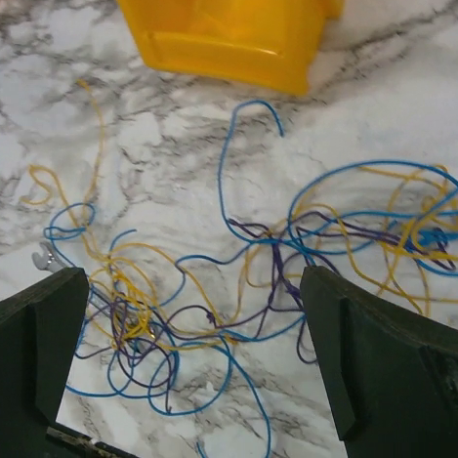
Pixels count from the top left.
What is the current distance between the fingertips and the yellow bin at pixel 165,19? A rough figure will do.
=> I estimate 0.19 m.
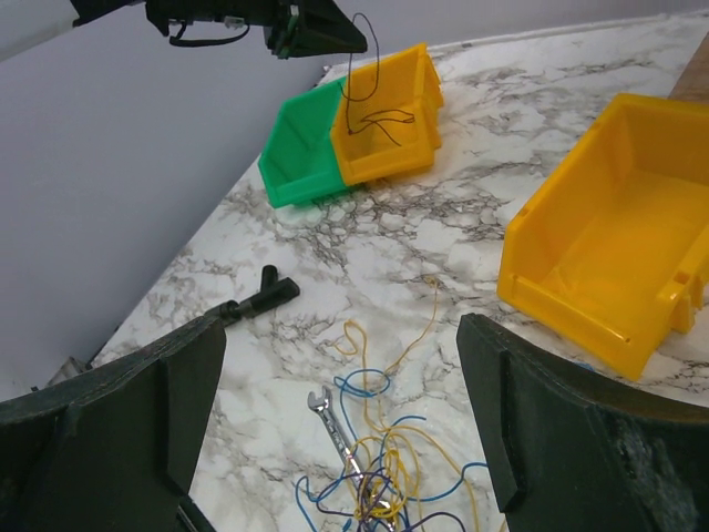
What is the current distance between the fingertips and the yellow bin at pixel 606,252? A rough figure will do.
=> I estimate 0.30 m.
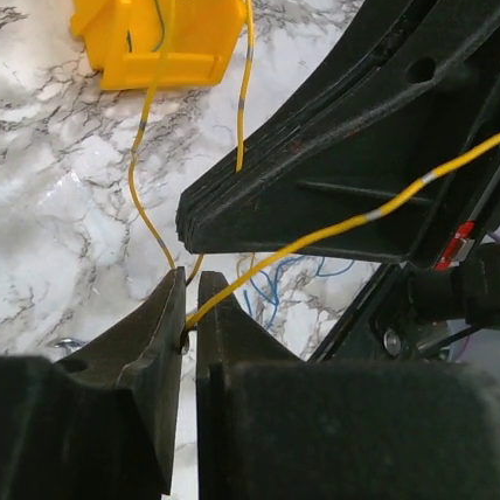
What is the current distance between the fingertips and the yellow bin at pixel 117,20? A rough figure will do.
=> I estimate 0.23 m.
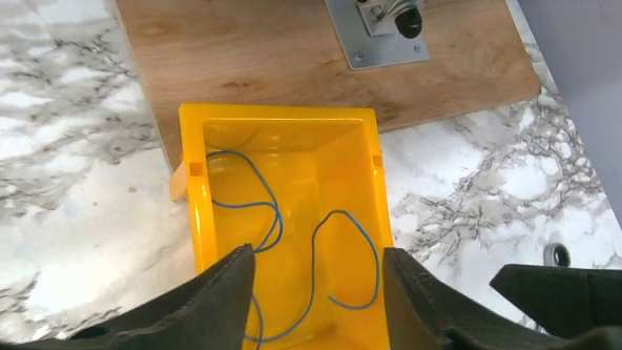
What is the current distance between the fingertips and the yellow bin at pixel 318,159? A rough figure will do.
=> I estimate 0.17 m.
